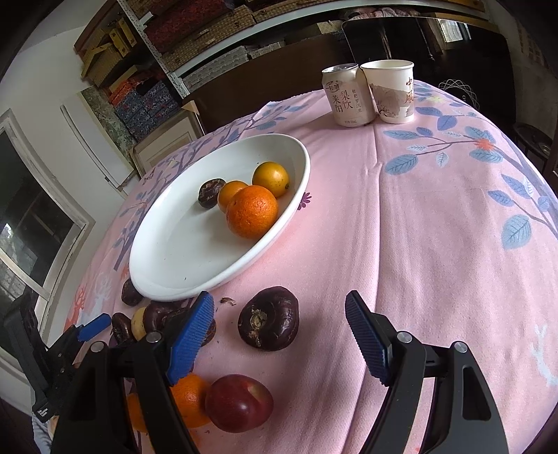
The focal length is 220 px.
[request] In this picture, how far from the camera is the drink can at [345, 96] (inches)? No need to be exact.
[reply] Roughly 9 in
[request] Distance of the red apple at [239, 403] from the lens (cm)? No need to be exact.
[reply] Roughly 9 cm
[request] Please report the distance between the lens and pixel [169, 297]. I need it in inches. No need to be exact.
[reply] Roughly 6 in
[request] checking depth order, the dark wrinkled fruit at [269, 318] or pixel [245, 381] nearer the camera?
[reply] Pixel [245, 381]
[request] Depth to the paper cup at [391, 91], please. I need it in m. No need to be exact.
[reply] Roughly 0.19 m
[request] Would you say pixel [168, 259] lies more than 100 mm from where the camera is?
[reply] Yes
